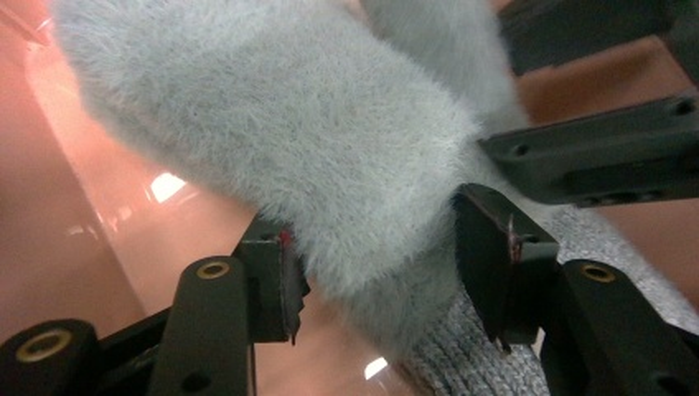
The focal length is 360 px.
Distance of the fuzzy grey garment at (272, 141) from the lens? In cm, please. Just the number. 8.3
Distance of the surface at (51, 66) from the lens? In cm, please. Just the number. 15.5
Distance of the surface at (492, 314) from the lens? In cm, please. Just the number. 7.2
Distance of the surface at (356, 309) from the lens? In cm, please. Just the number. 8.2
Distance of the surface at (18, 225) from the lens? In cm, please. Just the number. 12.5
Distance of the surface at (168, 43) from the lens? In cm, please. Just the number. 8.4
